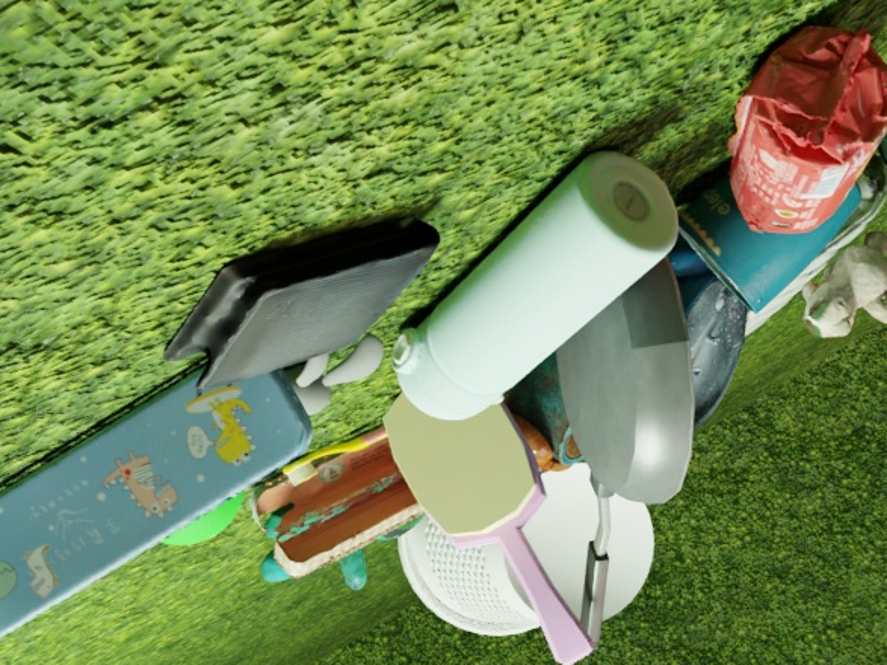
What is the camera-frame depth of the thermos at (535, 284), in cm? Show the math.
Edges: (414, 407), (656, 174)
Real span parallel to the image plane ≈ 19.0 cm
Span in the image = √((656 - 414)² + (407 - 174)²) = 336 px
Focal length ≈ 1390 px
Distance = focal length · real span / span in the image = 1390 · 19.0 / 336 = 78.6 cm
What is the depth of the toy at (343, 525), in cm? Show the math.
Edges: (264, 580), (403, 481)
Real span parallel to the image plane ≈ 13.7 cm
Span in the image = √((403 - 264)² + (580 - 481)²) = 171 px
Distance = focal length · real span / span in the image = 1390 · 13.7 / 171 = 111.4 cm
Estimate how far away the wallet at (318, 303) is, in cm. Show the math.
Edges: (171, 340), (427, 263)
Real span parallel to the image plane ≈ 12.4 cm
Span in the image = √((427 - 171)² + (340 - 263)²) = 267 px
Distance = focal length · real span / span in the image = 1390 · 12.4 / 267 = 64.6 cm
